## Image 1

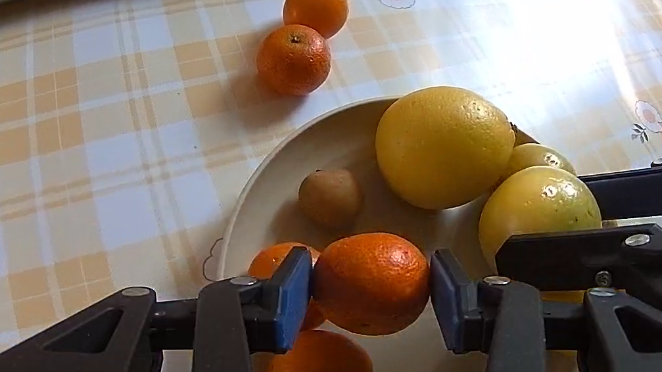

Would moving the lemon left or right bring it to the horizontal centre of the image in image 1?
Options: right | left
left
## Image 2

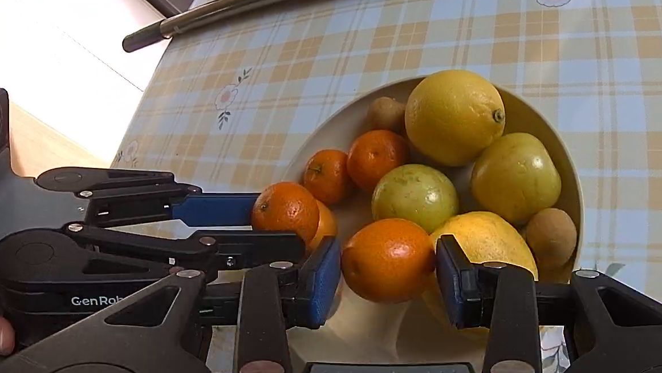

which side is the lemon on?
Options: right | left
right
